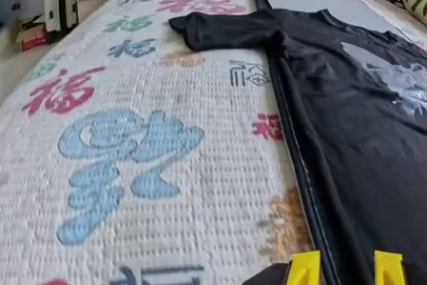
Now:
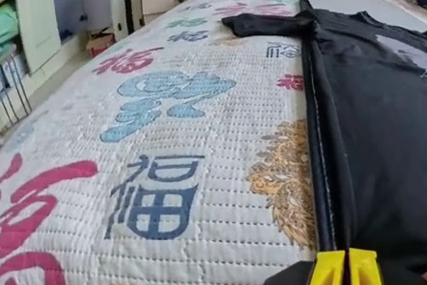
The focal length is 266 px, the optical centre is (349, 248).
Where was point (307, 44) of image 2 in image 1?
[275, 63]
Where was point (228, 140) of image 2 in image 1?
[221, 234]
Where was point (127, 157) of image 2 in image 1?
[104, 270]
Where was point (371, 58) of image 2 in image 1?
[344, 81]
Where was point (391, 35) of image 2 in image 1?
[355, 41]
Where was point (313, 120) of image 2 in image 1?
[307, 195]
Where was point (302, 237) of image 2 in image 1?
out of view
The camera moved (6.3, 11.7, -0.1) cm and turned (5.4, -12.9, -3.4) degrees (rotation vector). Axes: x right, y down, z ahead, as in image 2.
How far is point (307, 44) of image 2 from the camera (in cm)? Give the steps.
Same point in image 1: (275, 63)
Lens distortion: too large to triangulate
Estimated depth: about 42.7 cm
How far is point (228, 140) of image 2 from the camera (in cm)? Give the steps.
Same point in image 1: (221, 234)
Lens distortion: too large to triangulate
Estimated depth: about 25.0 cm
